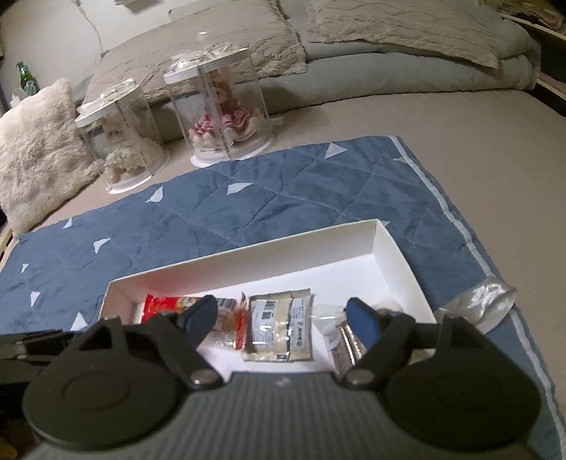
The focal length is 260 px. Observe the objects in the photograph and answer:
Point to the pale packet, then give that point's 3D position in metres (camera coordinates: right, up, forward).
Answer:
(279, 326), at (-0.004, -0.081, 0.243)

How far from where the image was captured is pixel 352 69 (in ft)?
2.000

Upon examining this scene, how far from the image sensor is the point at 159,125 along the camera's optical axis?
63.3cm

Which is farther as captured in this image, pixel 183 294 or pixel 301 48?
pixel 301 48

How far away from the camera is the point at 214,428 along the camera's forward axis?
0.132 feet

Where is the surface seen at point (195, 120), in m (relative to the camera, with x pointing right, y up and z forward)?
(-0.206, 0.284, 0.545)

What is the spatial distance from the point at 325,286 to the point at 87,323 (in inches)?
13.29

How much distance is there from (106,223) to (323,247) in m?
0.420

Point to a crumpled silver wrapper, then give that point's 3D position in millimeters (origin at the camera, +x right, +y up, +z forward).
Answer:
[478,301], at (196, -60, 206)

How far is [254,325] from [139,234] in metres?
0.263

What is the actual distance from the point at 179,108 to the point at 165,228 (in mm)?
357

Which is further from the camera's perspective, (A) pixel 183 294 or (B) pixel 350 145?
(B) pixel 350 145

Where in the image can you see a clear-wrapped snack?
(340, 336)

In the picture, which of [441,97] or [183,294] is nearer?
[183,294]

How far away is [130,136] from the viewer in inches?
19.44

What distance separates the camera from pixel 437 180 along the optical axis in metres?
0.368

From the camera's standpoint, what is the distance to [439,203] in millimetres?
319

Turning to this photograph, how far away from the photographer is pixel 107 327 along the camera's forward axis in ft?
0.232

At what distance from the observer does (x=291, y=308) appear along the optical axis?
25.3 cm

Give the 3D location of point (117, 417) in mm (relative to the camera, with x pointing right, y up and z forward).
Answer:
(-35, -36, 37)
